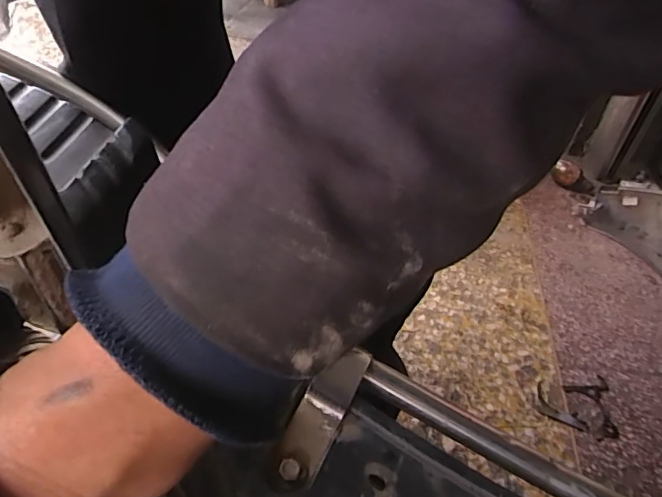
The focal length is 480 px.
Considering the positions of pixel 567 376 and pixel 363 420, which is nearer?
pixel 363 420

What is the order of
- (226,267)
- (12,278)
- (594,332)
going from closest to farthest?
(226,267) < (12,278) < (594,332)

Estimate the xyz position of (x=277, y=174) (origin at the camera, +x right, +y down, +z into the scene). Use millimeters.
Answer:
(-13, -18, 114)

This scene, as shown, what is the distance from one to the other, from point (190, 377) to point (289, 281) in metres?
0.03

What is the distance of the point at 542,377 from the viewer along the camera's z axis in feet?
2.24

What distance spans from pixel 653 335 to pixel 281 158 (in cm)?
86.3

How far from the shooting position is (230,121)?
12.4 cm

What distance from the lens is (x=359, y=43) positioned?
0.381ft

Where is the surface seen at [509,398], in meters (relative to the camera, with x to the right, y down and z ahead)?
(0.245, 0.206, 0.661)

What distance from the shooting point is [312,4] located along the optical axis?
0.14 metres

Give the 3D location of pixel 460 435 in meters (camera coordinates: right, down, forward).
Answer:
(0.078, 0.112, 0.288)

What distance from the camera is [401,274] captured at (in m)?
0.13

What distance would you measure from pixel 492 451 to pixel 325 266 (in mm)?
222

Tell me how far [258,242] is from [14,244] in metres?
0.12

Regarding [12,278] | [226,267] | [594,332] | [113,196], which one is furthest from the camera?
[594,332]

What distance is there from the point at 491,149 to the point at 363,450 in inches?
7.53

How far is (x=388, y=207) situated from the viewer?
12.0cm

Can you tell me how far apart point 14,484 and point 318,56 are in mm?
124

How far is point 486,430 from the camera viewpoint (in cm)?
28.6

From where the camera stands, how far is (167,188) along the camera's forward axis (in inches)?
4.98

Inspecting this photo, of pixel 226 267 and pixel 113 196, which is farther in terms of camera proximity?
pixel 113 196

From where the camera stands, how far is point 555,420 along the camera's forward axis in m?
0.64
